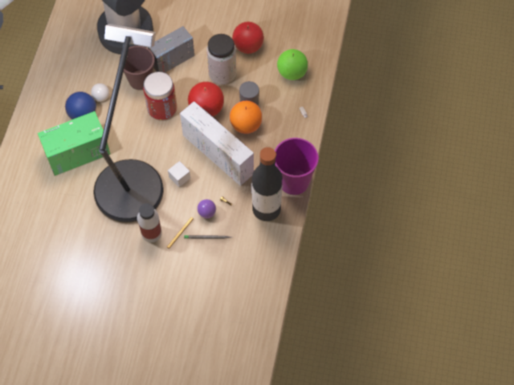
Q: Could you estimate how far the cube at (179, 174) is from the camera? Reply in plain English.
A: The z-distance from the camera to the cube at (179, 174) is 2.0m.
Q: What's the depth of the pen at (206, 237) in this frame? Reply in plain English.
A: In camera coordinates, the pen at (206, 237) has a depth of 2.0m.
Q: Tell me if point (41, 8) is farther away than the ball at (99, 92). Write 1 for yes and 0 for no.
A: 1
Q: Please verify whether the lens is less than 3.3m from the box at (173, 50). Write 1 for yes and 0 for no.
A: 1
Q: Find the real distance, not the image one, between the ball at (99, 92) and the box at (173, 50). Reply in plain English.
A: The distance separating the ball at (99, 92) and the box at (173, 50) is roughly 0.2m.
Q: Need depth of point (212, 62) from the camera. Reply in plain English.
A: The estimated depth of point (212, 62) from the camera is 2.1m.
